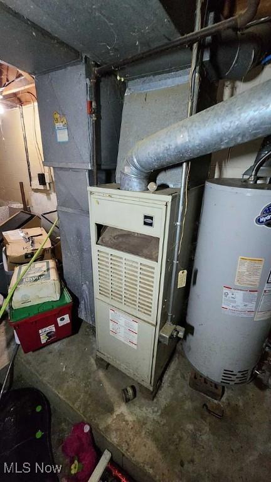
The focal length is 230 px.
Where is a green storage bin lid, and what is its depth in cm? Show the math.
Position in the image: (39, 307)
Endpoints: (9, 317), (70, 296)
Apparent span = √((70 - 9)² + (317 - 296)²) = 65 px
Physical span ≈ 46.6 cm
Distance from the camera = focal length × physical span / apparent span = 230 × 46.6 / 65 = 164.9 cm
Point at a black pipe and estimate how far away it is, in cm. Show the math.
Position in the image: (93, 123)
Endpoints: (92, 64), (95, 184)
Apparent span = √((95 - 92)² + (184 - 64)²) = 120 px
Physical span ≈ 72.6 cm
Distance from the camera = focal length × physical span / apparent span = 230 × 72.6 / 120 = 139.2 cm
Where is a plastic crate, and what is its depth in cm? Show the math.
Position in the image: (42, 322)
Endpoints: (17, 335), (71, 308)
Apparent span = √((71 - 17)² + (335 - 308)²) = 60 px
Physical span ≈ 44.6 cm
Distance from the camera = focal length × physical span / apparent span = 230 × 44.6 / 60 = 171.0 cm
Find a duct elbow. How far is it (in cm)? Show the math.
Position in the image: (133, 175)
Endpoints: (129, 152), (137, 191)
Apparent span = √((137 - 129)² + (191 - 152)²) = 40 px
Physical span ≈ 20.4 cm
Distance from the camera = focal length × physical span / apparent span = 230 × 20.4 / 40 = 117.3 cm
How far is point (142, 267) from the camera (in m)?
1.23
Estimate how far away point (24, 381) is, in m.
1.68
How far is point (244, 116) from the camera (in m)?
0.90
